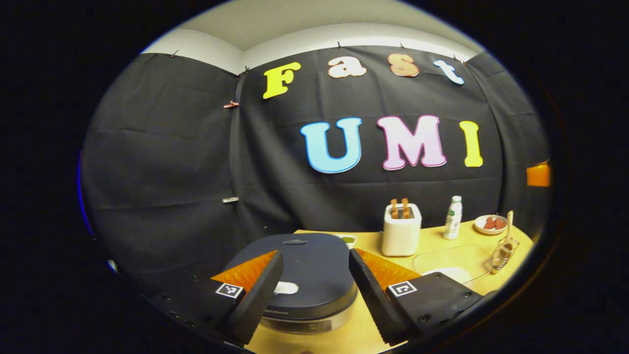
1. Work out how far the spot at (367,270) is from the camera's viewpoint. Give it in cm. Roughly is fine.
9 cm
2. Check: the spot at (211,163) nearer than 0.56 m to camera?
No
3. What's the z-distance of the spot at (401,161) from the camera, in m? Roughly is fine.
0.69 m
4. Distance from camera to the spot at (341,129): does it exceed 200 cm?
No
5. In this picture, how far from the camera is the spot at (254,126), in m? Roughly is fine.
0.92 m
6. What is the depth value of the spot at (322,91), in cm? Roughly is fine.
78 cm
